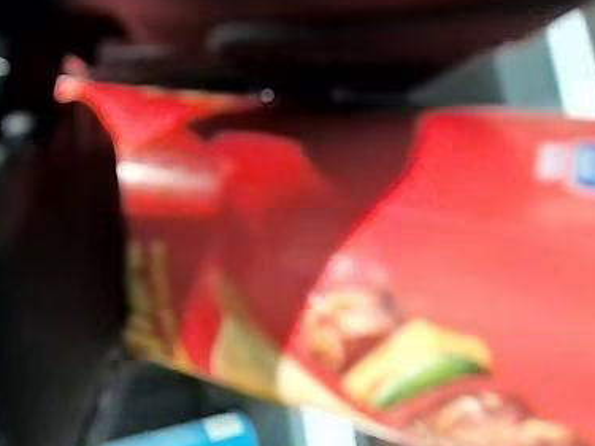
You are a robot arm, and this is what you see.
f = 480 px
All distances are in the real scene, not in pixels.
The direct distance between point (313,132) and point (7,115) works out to five centimetres.
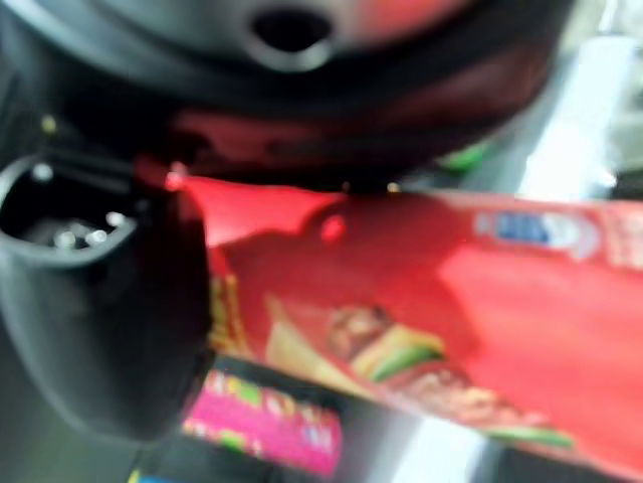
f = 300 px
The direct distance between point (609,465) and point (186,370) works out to ten centimetres.
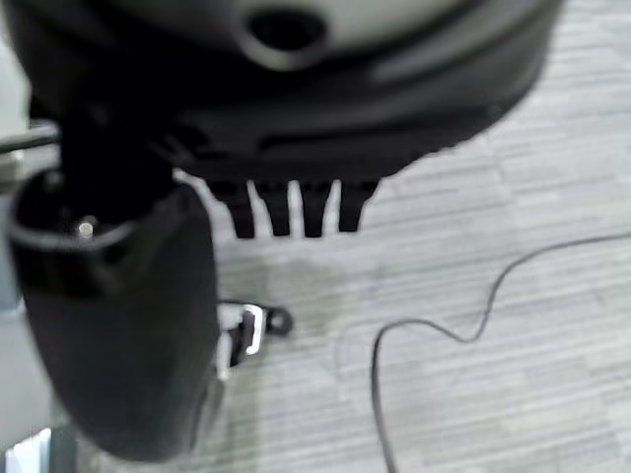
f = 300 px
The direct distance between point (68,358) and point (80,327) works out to one centimetre.
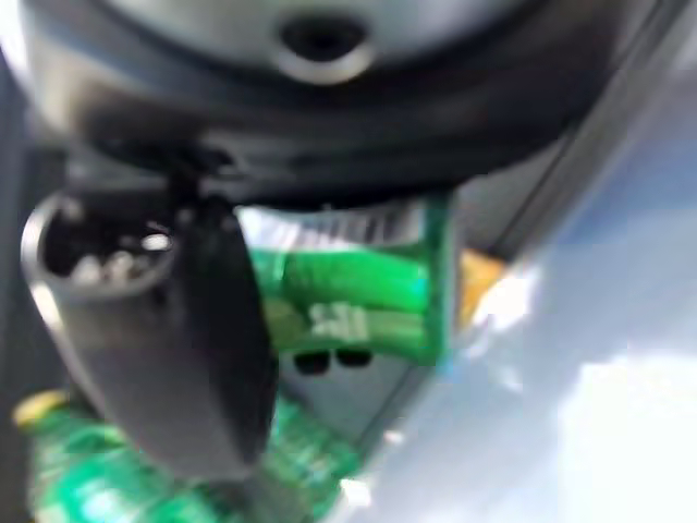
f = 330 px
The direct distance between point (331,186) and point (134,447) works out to seven centimetres.
